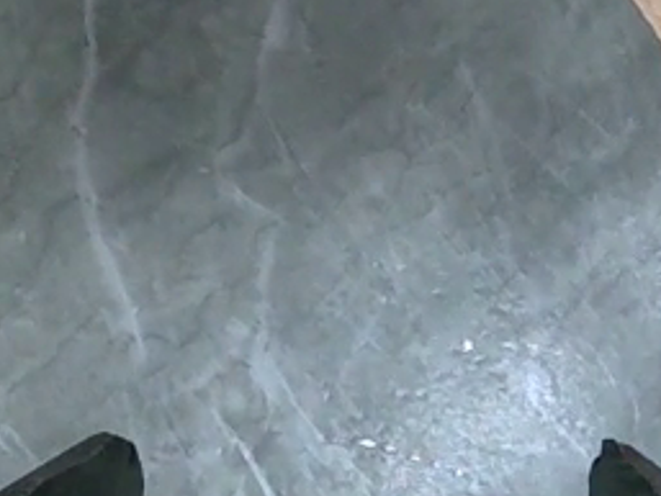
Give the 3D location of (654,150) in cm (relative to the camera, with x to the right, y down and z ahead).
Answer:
(5.4, -1.6, 18.3)

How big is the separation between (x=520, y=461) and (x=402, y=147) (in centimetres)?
6.3

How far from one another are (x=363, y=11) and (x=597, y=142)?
4.4 centimetres

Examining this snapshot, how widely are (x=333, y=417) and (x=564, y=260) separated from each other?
5.1 centimetres

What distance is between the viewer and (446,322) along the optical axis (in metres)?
0.196

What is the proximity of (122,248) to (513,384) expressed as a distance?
74 millimetres

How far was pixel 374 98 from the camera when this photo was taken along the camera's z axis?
185mm

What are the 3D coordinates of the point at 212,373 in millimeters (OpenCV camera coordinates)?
(-21, 23, 204)

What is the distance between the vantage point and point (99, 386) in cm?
20.7

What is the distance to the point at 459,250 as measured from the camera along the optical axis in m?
0.192

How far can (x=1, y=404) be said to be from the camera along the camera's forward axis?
21.0cm

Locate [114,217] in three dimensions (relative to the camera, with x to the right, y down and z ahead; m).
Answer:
(-0.037, -0.005, 0.196)

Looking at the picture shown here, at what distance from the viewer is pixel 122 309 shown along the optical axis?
201 mm

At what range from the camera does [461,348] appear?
0.198 m

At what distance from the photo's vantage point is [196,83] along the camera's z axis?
7.37 inches

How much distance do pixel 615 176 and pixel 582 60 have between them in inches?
0.80

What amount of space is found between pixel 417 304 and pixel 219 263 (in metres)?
0.035

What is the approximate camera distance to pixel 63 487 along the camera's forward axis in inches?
4.76
